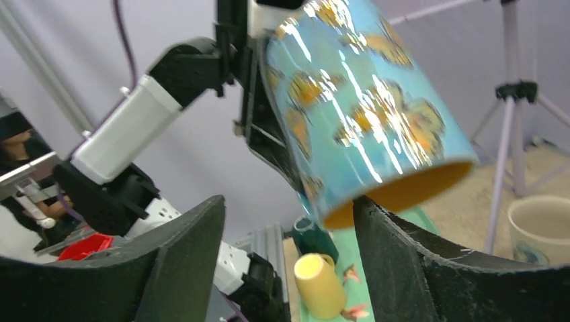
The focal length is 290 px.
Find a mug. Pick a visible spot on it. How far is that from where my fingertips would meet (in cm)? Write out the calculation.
Where the fingertips would meet: pixel (286, 216), depth ≈ 14.8 cm
Mug: pixel (378, 144), depth ≈ 12.0 cm
Forward = object depth - fingertip depth = 12.0 - 14.8 = -2.8 cm
Right of the fingertips ≈ 3.8 cm
Down from the fingertips ≈ -3.5 cm
Distance = √(forward² + right² + down²) = √((-2.8)² + 3.8² + (-3.5)²) = 5.9 cm
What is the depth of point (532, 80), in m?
0.700
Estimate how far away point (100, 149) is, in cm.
36.9
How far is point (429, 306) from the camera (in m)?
0.068
